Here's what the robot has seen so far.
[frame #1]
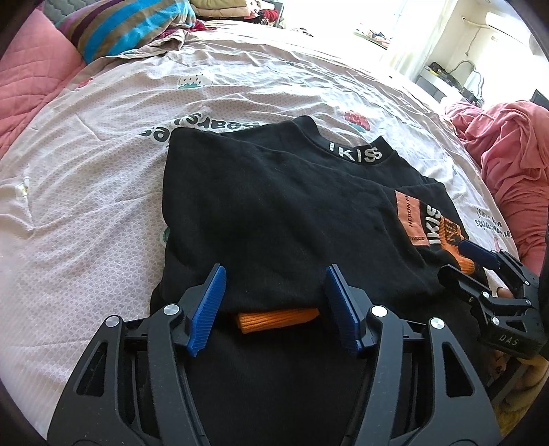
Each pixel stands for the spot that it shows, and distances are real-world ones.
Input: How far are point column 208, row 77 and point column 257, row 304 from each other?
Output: ~347 mm
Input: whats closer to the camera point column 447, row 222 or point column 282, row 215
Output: Point column 282, row 215 sits closer.
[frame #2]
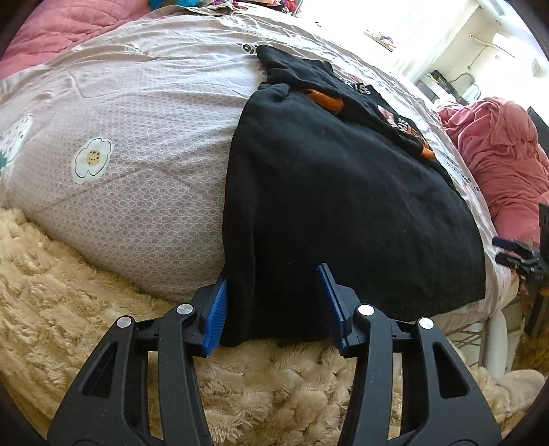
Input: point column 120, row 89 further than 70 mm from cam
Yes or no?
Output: Yes
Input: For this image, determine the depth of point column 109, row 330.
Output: About 54 mm.
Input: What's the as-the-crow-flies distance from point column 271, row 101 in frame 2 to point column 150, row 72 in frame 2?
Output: The distance is about 148 mm.
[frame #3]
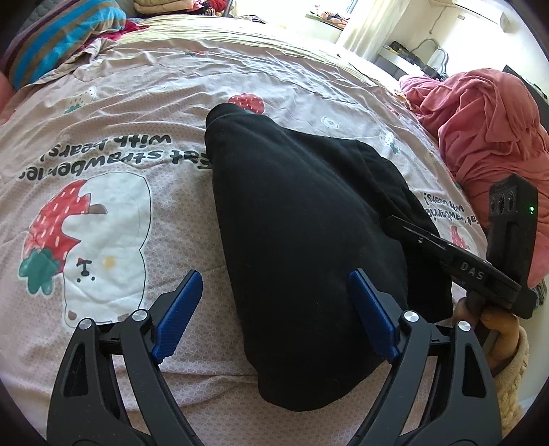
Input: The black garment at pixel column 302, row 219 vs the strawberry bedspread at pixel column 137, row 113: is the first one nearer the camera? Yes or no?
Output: Yes
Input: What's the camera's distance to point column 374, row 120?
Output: Depth: 397 mm.
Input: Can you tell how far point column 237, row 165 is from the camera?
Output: Point column 237, row 165 sits about 141 mm away.
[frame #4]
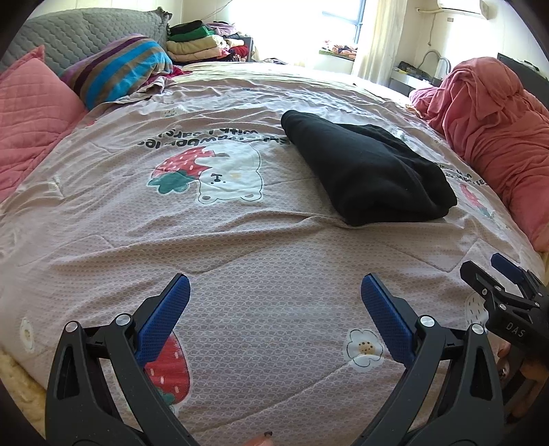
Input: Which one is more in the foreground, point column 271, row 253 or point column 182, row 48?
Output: It's point column 271, row 253.
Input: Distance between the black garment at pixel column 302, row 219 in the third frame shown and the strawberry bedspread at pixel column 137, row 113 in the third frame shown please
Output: Estimated: 249 mm.
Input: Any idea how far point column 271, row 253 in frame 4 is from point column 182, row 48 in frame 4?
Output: About 1957 mm, straight-line.
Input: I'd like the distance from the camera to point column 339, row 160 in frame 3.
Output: Around 192 mm.
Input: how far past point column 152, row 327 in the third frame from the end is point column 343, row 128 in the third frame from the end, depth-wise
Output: Around 117 mm deeper.
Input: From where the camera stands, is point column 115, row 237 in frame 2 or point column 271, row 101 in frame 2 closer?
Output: Looks like point column 115, row 237 in frame 2.
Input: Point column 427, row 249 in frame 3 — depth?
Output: Roughly 143 mm from the viewpoint.
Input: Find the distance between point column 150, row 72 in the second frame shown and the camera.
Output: Depth: 161 mm.
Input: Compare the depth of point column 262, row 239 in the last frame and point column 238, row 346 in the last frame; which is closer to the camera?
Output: Should be point column 238, row 346 in the last frame.
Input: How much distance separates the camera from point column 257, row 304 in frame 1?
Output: Looks like 103 mm.
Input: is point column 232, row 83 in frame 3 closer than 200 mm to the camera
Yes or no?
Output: No
